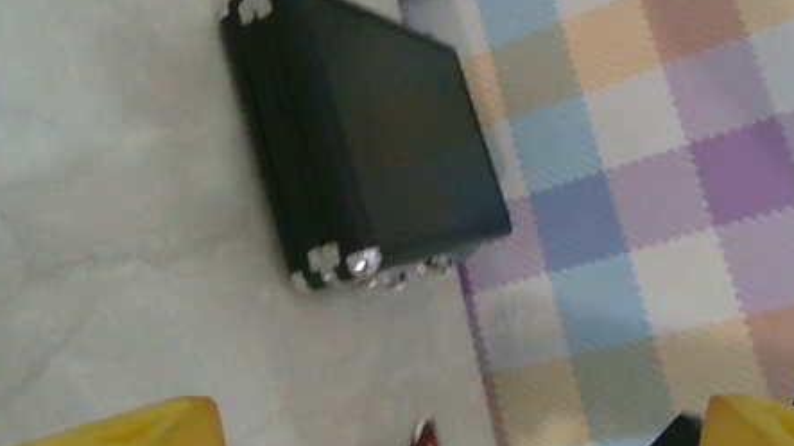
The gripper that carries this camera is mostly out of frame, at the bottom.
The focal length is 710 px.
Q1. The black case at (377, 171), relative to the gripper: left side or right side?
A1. Left.

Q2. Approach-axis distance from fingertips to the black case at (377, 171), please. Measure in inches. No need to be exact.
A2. 14 in.

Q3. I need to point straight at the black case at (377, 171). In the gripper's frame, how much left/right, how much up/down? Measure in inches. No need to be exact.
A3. Left by 2 in / down by 5 in.

